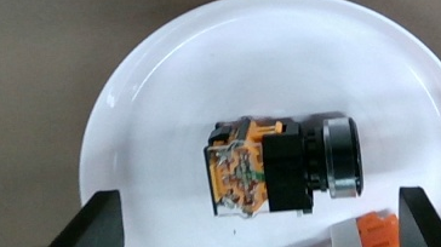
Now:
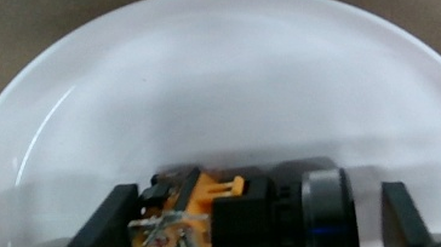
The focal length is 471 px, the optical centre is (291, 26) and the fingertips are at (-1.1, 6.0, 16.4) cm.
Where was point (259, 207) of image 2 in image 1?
[294, 139]
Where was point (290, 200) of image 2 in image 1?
[315, 136]
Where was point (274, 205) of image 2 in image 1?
[303, 140]
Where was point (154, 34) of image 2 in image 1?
[218, 24]
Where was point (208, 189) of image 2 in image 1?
[258, 129]
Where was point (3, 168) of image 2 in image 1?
[115, 115]
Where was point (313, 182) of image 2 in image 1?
[330, 126]
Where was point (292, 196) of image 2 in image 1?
[316, 134]
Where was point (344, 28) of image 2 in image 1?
[353, 20]
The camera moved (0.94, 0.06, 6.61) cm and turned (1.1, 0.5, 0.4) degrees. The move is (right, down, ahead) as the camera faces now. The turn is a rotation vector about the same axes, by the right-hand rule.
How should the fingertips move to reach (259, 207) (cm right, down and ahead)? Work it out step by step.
Match in image 1: (294, 139)
Lens distortion: small
Without the rotation = (294, 139) rotated by (-1.1, -0.5, -0.4) degrees = (291, 149)
Disparity in y = 149 - 207 = -58 px
Pixels from centre = 149 - 26 = 123 px
Depth = (focal length * move down - pixels from centre * move ahead) / disparity = (471 * 0.06 - 123 * 6.61) / (-58) = (28.26 - 813.03) / (-58) = -784.77 / (-58) = 13.5 cm
Right of the camera = (x - centre x) * depth / focal length = (259 - 291) * 13.5 / 471 = -0.9 cm
Down from the camera = (y - centre y) * depth / focal length = (207 - 26) * 13.5 / 471 = 5.2 cm
From the fingertips = (right, down, depth) - fingertips = (-0.9, 5.2, 13.5) - (-1.1, 6.0, 16.4) = (0.2, -0.8, -2.9) cm
Between the fingers? maybe
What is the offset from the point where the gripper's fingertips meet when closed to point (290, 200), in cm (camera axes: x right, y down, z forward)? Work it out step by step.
Match in image 1: (315, 136)
Lens distortion: small
Without the rotation = (315, 136) rotated by (-1.1, -0.5, -0.4) degrees = (312, 145)
Disparity in y = 145 - 200 = -55 px
Pixels from centre = 145 - 26 = 119 px
Depth = (focal length * move down - pixels from centre * move ahead) / disparity = (471 * 0.06 - 119 * 6.61) / (-55) = (28.26 - 786.59) / (-55) = -758.33 / (-55) = 13.8 cm
Right of the camera = (x - centre x) * depth / focal length = (290 - 291) * 13.8 / 471 = 0.0 cm
Down from the camera = (y - centre y) * depth / focal length = (200 - 26) * 13.8 / 471 = 5.1 cm
From the fingertips = (right, down, depth) - fingertips = (0.0, 5.1, 13.8) - (-1.1, 6.0, 16.4) = (1.1, -0.9, -2.6) cm
Between the fingers? maybe
